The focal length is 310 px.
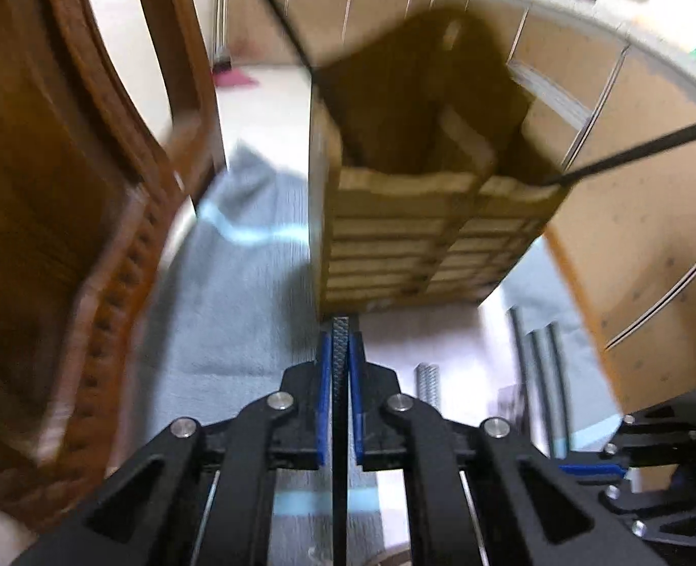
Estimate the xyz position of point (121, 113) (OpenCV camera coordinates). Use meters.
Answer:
(-0.114, -0.083, 0.109)

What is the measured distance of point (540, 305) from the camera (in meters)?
0.25

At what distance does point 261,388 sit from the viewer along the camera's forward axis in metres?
0.20

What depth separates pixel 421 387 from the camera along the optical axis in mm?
207

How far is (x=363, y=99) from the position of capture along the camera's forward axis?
0.484 feet

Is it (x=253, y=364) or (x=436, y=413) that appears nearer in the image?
(x=436, y=413)

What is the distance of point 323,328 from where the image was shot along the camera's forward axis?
0.742 feet

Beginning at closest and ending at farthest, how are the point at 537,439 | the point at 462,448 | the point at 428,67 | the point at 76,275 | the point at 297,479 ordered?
the point at 462,448 → the point at 76,275 → the point at 428,67 → the point at 297,479 → the point at 537,439

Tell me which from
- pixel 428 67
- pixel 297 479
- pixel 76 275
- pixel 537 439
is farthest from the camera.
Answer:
pixel 537 439

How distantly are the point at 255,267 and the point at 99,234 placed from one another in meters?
0.14

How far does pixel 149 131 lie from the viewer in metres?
0.14

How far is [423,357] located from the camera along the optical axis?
222 millimetres

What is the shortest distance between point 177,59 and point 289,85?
5.392 feet

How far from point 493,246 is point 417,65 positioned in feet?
0.39

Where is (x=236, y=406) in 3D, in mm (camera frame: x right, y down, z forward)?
(-72, 81, 184)

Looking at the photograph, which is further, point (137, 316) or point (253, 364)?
point (253, 364)

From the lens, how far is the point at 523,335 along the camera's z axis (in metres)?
0.24

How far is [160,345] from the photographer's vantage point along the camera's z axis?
0.19m

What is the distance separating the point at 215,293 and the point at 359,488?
174mm

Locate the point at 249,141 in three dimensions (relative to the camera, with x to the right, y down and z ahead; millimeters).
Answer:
(-387, -554, 1101)

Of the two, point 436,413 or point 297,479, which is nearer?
point 436,413

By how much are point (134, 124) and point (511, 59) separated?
105.4 cm

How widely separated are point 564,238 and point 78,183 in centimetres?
85.8
